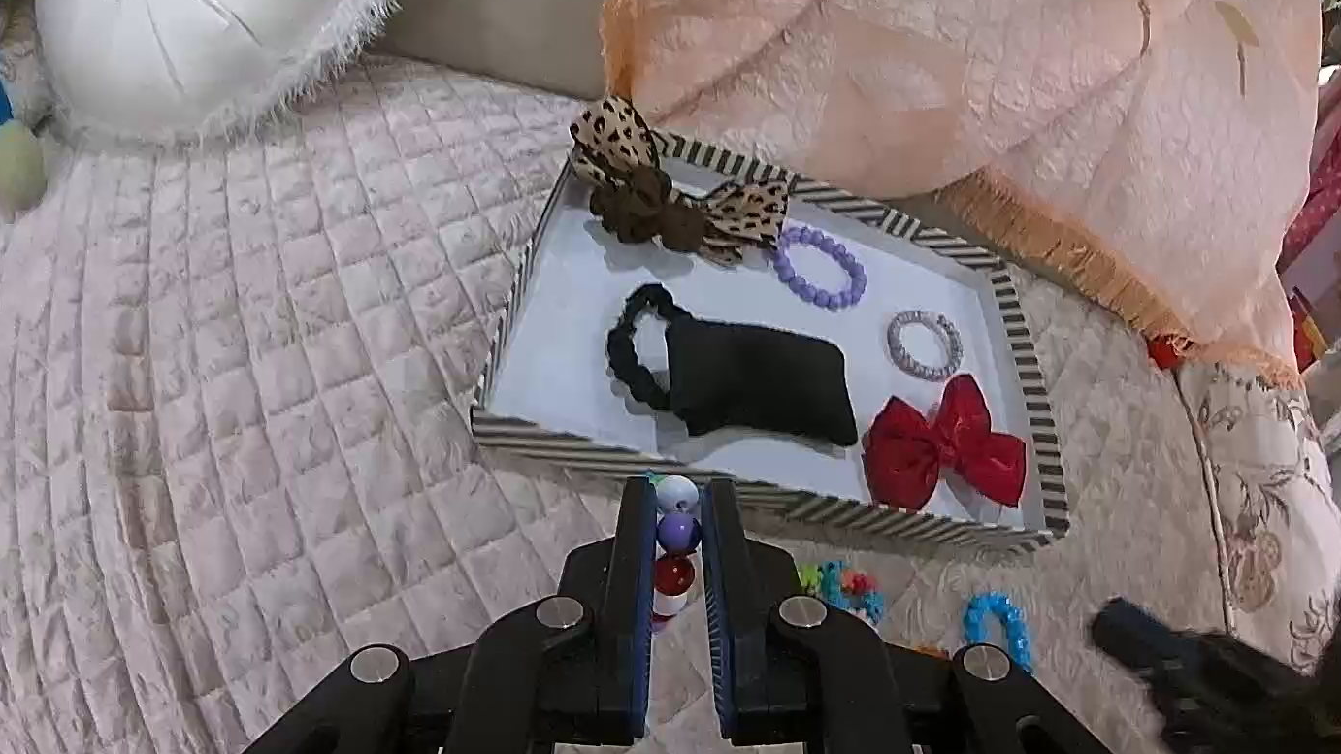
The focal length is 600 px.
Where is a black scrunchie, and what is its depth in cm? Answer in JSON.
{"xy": [634, 349], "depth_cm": 29.8}
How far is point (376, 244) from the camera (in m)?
0.313
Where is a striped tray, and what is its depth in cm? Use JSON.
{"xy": [760, 490], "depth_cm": 25.6}
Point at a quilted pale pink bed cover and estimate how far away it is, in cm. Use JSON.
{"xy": [226, 383], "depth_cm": 23.8}
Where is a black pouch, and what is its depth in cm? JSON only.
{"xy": [760, 388], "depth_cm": 28.0}
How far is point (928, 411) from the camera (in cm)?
34.7
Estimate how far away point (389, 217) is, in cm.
32.6
